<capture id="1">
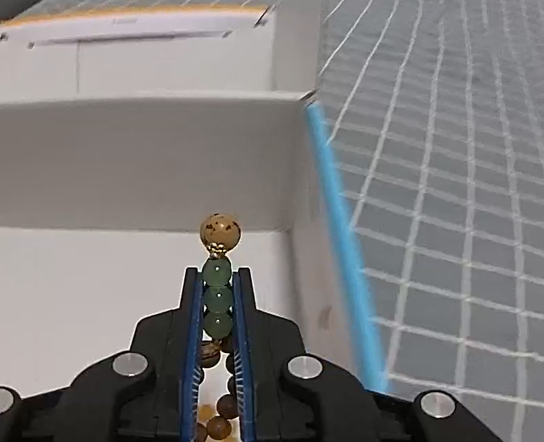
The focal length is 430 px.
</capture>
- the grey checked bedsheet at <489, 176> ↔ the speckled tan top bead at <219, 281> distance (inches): 15.0
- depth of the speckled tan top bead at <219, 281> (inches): 4.4
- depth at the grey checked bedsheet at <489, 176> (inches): 15.8
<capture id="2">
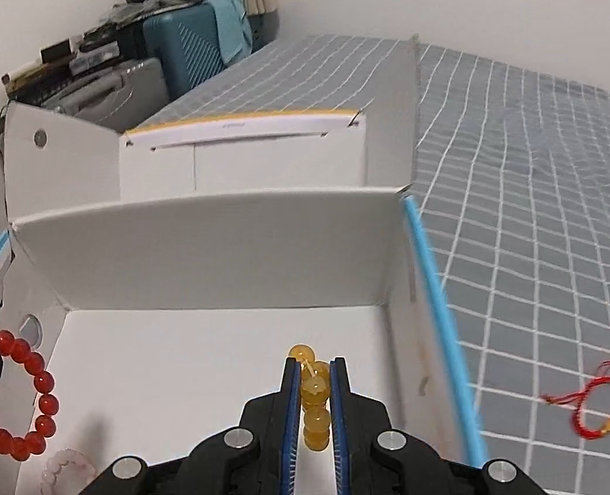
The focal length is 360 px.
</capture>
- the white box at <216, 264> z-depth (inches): 10.8
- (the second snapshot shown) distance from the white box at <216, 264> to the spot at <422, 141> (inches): 18.0
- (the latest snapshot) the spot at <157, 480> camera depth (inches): 2.4
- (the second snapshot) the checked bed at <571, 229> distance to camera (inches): 15.5
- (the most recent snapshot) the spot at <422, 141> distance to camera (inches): 23.0
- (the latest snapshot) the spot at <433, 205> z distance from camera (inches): 17.0
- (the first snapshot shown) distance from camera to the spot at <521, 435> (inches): 8.8
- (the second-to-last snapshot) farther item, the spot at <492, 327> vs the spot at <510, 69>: spot at <510, 69>
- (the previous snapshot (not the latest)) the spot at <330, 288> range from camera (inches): 7.6
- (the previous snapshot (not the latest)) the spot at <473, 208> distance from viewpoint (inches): 14.4
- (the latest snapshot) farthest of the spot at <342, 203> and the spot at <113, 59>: spot at <113, 59>
